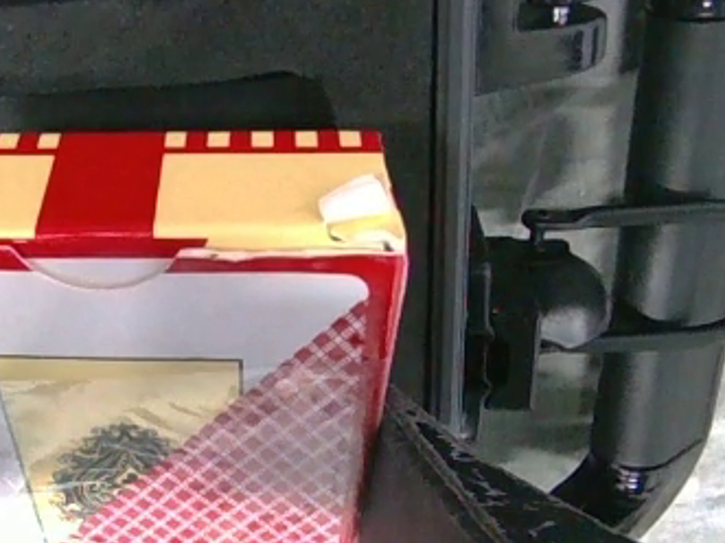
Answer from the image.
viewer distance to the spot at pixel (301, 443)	0.123 metres
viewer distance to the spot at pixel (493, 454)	0.223 metres
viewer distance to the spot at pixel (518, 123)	0.186 metres
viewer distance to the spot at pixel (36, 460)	0.122 metres
